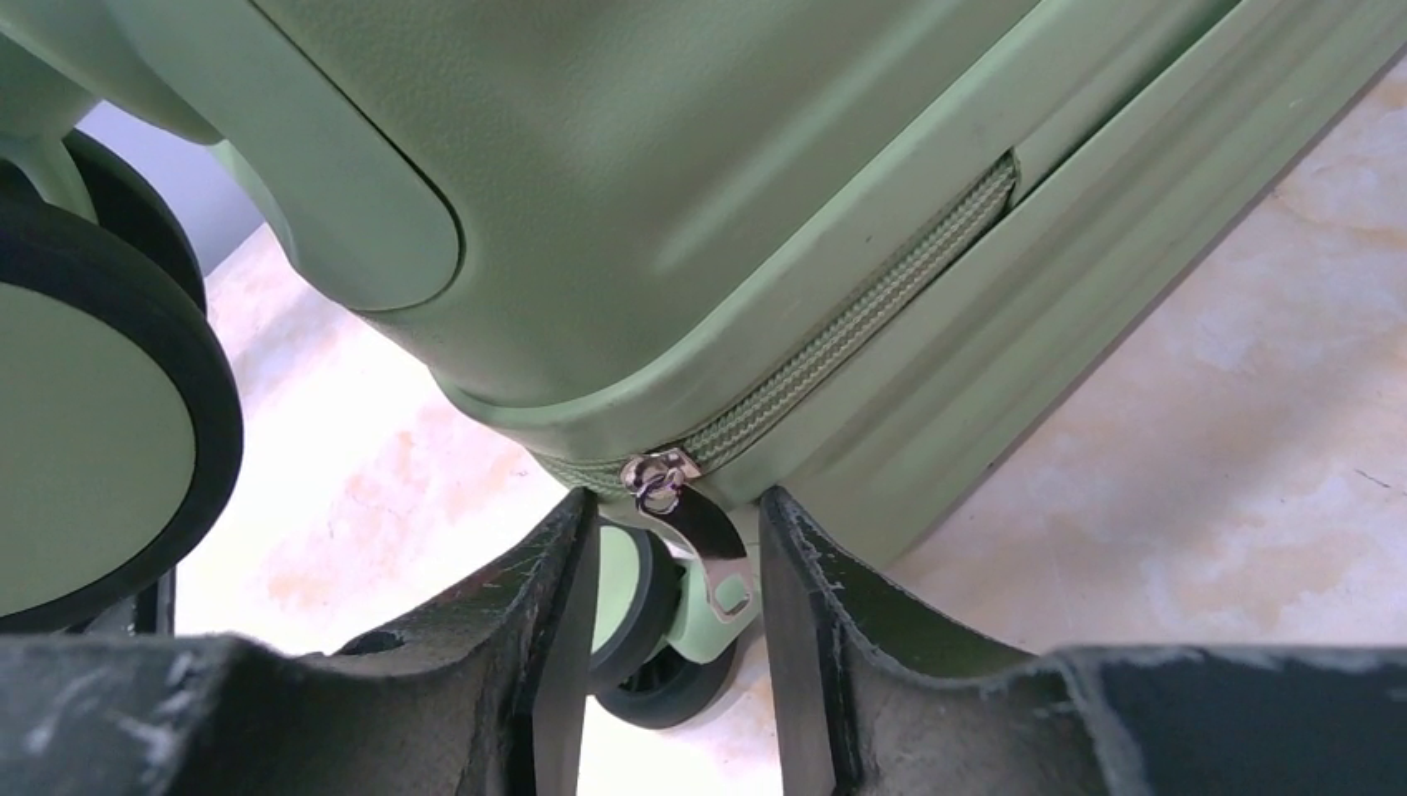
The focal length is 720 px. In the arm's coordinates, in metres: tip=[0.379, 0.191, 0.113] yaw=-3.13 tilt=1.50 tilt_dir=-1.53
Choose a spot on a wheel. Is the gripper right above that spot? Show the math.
Wheel: pixel (676, 687)
Going straight down, the gripper lands at: (685, 501)
Gap right in the image ≈ -0.048 m
Gap up in the image ≈ -0.011 m
Image right, in the arm's axes = (cos(yaw), sin(yaw)) = (cos(-3.13), sin(-3.13)) = (-1.000, -0.012)
Image up, in the arm's axes = (-sin(yaw), cos(yaw)) = (0.012, -1.000)
Move = gap right × image right + gap up × image up = -0.048 × (-1.000, -0.012) + (-0.011) × (0.012, -1.000) = (0.048, 0.012) m
New position = tip + move = (0.379, 0.191) + (0.048, 0.012) = (0.427, 0.203) m
Length of the move = √(0.048² + 0.012²) = 0.049 m
Lined up (within 0.02 m)? 0.049 ≥ 0.02, so no
